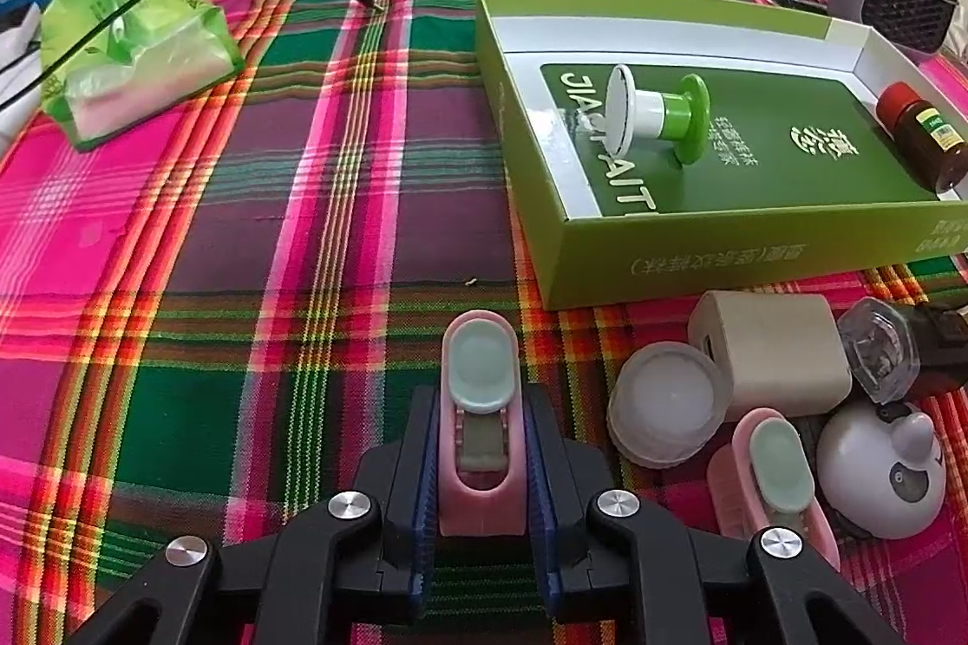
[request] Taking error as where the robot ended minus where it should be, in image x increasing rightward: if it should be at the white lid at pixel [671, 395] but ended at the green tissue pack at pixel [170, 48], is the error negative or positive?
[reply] negative
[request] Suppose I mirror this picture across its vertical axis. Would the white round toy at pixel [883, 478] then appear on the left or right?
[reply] left
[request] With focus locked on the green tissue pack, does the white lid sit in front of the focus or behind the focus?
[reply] in front of the focus
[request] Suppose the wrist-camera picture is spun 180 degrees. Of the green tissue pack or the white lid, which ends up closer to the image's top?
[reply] the white lid
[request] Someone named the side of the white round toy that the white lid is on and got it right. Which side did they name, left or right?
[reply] left
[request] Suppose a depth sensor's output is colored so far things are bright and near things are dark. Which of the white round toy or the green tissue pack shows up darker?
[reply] the white round toy
